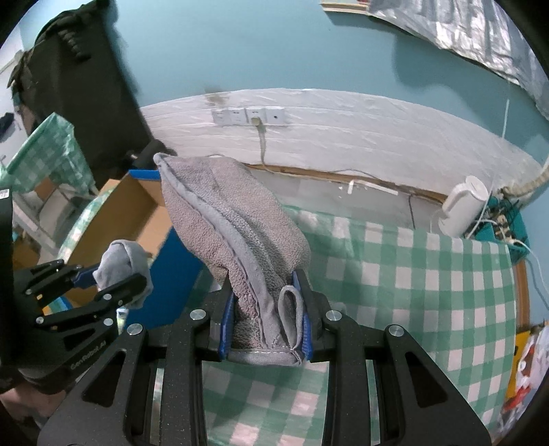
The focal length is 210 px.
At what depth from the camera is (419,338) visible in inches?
8.69

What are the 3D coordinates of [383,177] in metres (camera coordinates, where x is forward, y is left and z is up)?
(0.805, -0.508, 0.192)

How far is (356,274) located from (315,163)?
69.1cm

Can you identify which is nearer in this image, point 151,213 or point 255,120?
point 151,213

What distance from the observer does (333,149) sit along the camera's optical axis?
31.47 inches

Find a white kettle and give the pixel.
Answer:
(463, 205)

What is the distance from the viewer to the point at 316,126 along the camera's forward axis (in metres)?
0.741

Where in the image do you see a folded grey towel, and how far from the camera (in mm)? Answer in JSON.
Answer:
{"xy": [233, 219], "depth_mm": 125}

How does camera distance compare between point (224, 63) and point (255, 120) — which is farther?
point (255, 120)

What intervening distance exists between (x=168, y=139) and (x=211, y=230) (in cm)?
118.4

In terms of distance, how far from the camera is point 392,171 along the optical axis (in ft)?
2.492

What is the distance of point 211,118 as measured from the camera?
2.851 ft

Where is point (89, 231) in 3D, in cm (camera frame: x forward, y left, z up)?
(31.0, 34.5, -1.8)

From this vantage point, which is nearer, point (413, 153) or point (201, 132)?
point (413, 153)

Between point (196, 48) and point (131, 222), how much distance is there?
69.7 cm

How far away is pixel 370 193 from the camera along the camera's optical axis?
0.839 m

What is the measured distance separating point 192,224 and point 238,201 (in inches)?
1.32

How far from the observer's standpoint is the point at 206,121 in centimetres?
89.0

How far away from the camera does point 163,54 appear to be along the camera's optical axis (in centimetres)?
62.2
